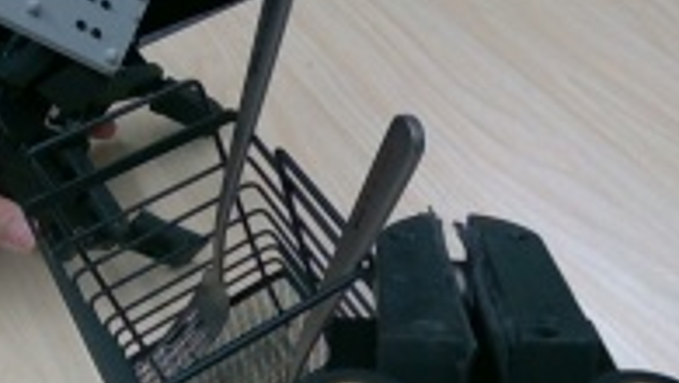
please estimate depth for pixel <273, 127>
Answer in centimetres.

About 46.2 centimetres.

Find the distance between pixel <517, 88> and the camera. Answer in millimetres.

About 455 millimetres.

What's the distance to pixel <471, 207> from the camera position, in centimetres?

About 40.0 centimetres.

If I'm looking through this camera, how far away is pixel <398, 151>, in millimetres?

About 179 millimetres.

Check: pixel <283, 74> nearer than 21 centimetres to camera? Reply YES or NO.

NO.

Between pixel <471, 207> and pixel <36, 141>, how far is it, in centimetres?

About 21.6 centimetres.

